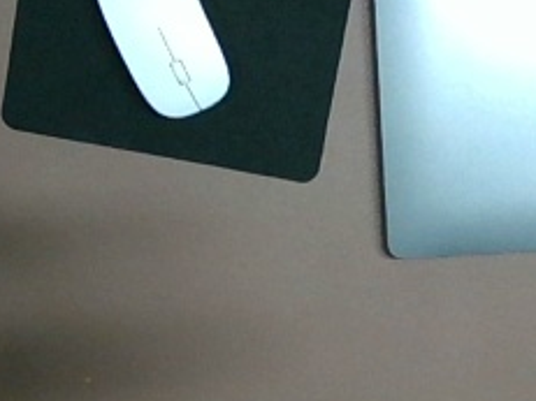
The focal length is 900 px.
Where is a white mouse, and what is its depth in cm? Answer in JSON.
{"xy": [158, 26], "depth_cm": 54.7}
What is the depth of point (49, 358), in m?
0.596
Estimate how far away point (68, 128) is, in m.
0.577
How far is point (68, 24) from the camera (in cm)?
56.9
